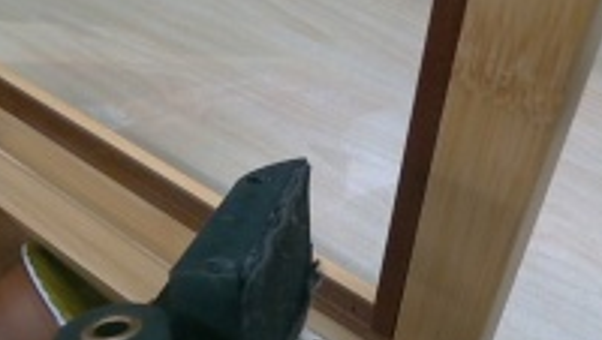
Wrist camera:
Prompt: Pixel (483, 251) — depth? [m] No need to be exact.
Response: 0.11 m, roughly.

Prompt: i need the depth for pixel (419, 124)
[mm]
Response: Approximately 107 mm.

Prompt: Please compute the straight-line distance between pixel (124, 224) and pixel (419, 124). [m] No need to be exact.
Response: Straight line: 0.11 m.

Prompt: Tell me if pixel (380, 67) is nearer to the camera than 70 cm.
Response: yes

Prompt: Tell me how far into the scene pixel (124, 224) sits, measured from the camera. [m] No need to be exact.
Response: Maybe 0.19 m.

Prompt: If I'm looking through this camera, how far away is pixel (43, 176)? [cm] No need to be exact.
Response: 21 cm, roughly.

